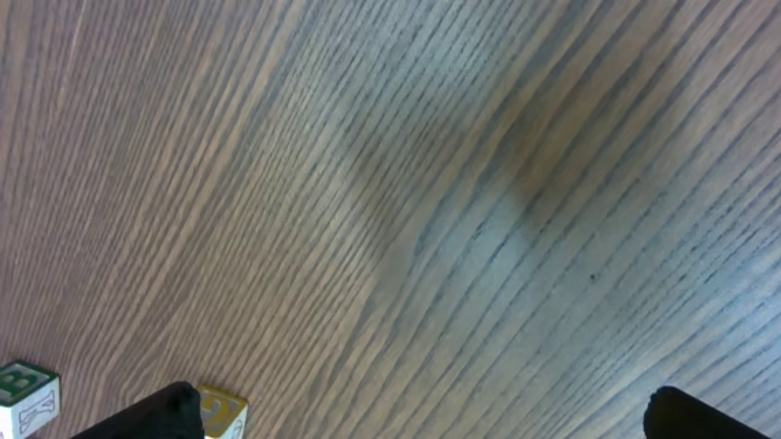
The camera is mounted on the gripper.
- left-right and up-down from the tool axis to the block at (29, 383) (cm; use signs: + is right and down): (-23.7, 10.9)
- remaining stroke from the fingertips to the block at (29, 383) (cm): 12.7
